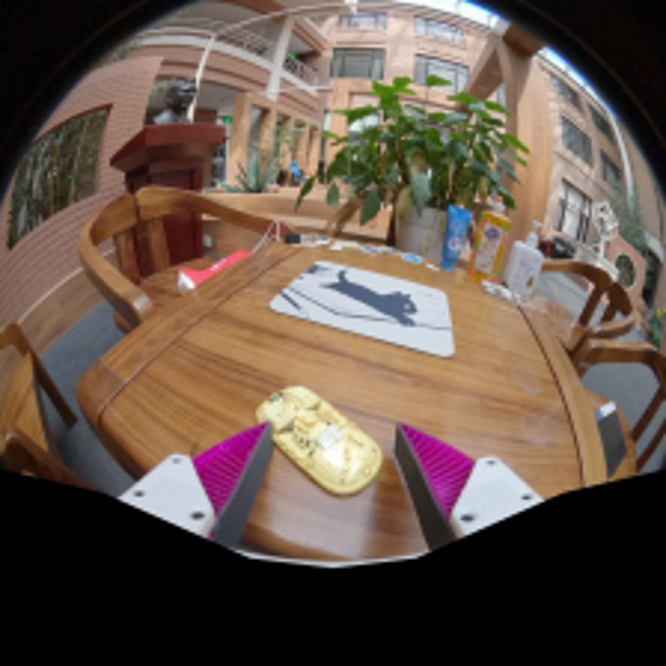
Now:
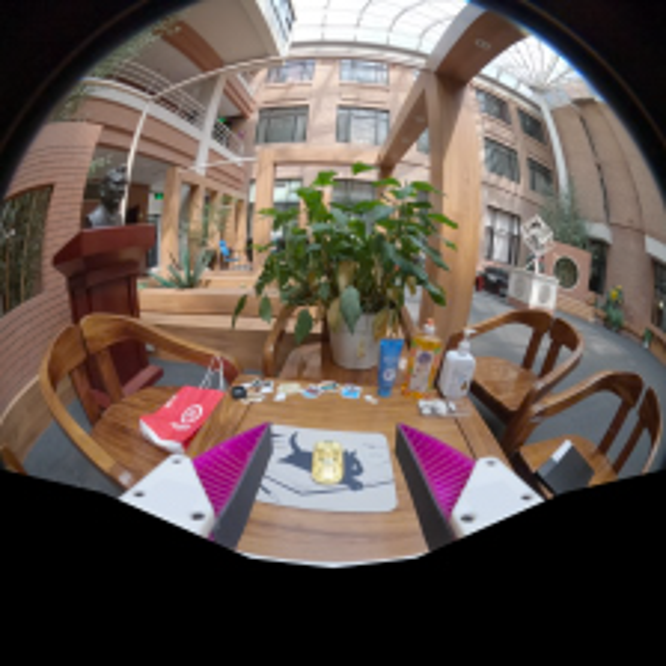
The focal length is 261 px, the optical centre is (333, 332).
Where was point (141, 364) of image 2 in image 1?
[195, 253]
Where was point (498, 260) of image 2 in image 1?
[567, 234]
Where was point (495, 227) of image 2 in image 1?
[567, 201]
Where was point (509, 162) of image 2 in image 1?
[584, 145]
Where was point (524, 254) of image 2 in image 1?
[592, 236]
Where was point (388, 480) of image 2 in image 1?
[445, 326]
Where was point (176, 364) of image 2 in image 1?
hidden
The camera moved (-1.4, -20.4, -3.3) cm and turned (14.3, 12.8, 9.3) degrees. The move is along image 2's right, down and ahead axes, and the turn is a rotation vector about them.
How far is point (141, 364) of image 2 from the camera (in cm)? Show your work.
Match in image 1: (195, 253)
Lens distortion: too large to triangulate
Depth ≈ 143.4 cm
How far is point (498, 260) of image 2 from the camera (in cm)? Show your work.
Match in image 1: (567, 234)
Lens distortion: too large to triangulate
Depth ≈ 707.2 cm
